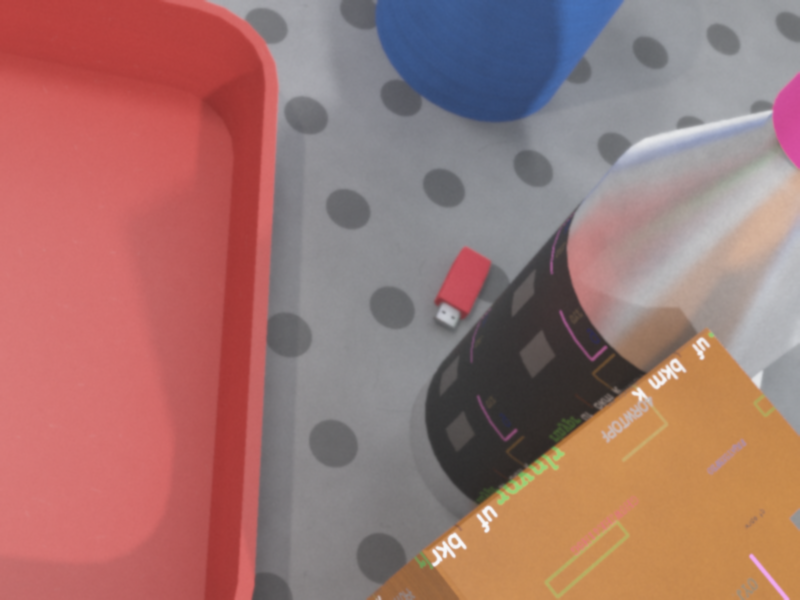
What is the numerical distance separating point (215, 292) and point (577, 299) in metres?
0.145

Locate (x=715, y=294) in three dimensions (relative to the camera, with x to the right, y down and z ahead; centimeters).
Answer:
(7.4, -0.1, 32.9)

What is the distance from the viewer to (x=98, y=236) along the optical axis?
45.2 cm

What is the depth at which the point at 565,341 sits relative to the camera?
36.6cm

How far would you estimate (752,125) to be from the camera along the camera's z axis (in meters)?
0.323

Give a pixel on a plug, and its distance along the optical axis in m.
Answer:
[461, 287], 0.486 m

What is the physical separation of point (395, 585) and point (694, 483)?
6.8 centimetres

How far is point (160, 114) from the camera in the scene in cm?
48.1

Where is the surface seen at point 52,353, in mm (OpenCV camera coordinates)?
(-105, 16, 429)

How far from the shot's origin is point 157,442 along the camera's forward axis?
1.402 ft

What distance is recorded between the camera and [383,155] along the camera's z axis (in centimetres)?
50.9

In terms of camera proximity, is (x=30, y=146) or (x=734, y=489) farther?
(x=30, y=146)

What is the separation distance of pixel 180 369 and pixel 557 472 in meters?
0.181

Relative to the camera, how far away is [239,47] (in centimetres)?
45.8

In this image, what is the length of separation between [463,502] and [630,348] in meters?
0.114

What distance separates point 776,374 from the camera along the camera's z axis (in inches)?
20.63

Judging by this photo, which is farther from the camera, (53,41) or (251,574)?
(53,41)
